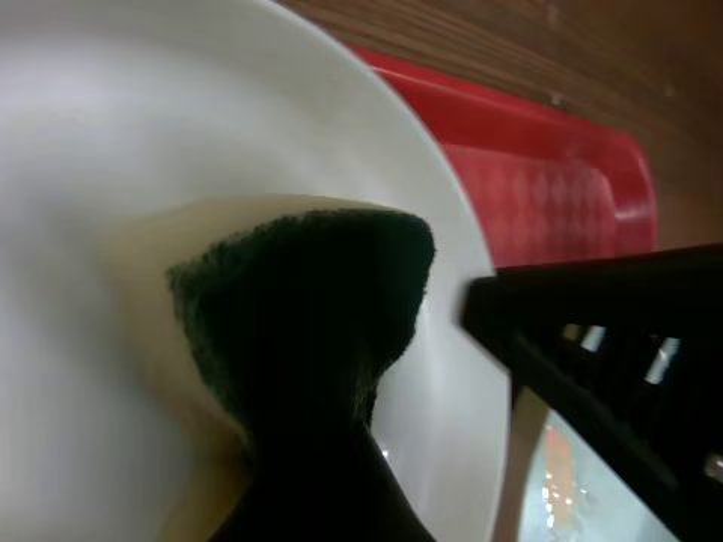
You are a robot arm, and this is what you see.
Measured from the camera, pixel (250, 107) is 9.8 centimetres away.
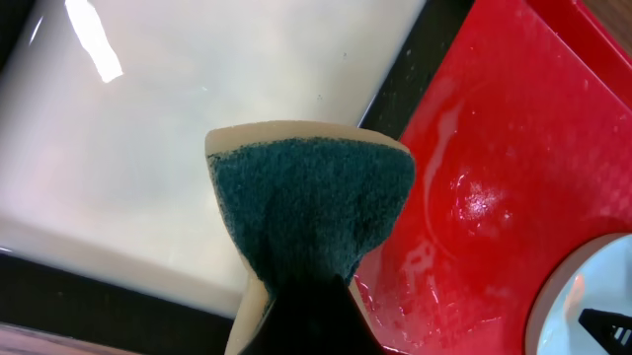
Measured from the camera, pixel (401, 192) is 9.3 centimetres away.
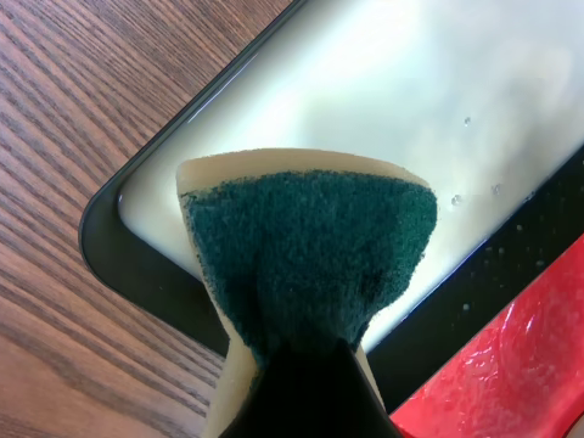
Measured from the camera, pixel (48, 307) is 18.2 centimetres away.
